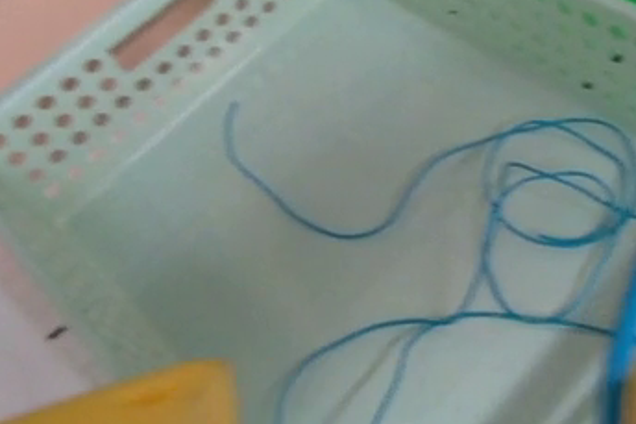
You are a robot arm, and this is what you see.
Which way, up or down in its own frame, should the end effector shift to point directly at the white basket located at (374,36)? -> down
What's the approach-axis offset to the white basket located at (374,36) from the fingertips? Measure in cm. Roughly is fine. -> 36
